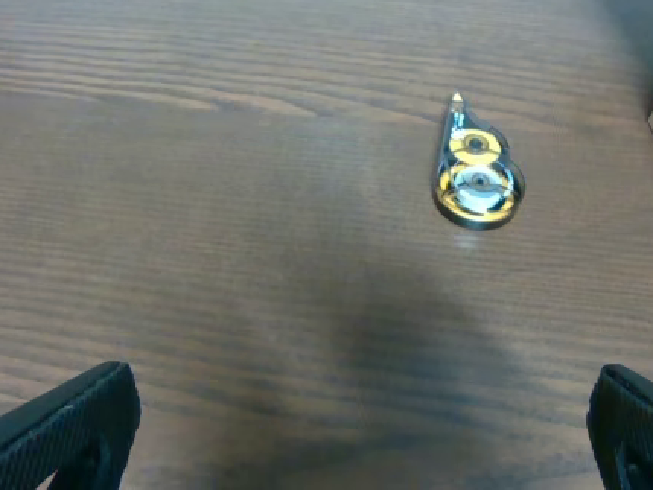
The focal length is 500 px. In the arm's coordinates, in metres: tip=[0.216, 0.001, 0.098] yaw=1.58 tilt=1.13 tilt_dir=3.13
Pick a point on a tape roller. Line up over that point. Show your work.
Tape roller: at (480, 183)
Spot straight below the gripper: below the picture
Gap right in the picture ≈ 0.066 m
Gap up in the picture ≈ 0.141 m
Picture right, in the arm's axes = (cos(yaw), sin(yaw)) = (cos(1.58), sin(1.58)) = (-0.009, 1.000)
Picture up, in the arm's axes = (-sin(yaw), cos(yaw)) = (-1.000, -0.009)
Move = gap right × picture right + gap up × picture up = 0.066 × (-0.009, 1.000) + 0.141 × (-1.000, -0.009) = (-0.142, 0.065) m
Target = tip + move = (0.216, 0.001) + (-0.142, 0.065) = (0.074, 0.066) m
Distance to move = √((-0.142)² + 0.065²) = 0.156 m
Lined up before the move (within 0.02 m)? 0.156 ≥ 0.02, so no
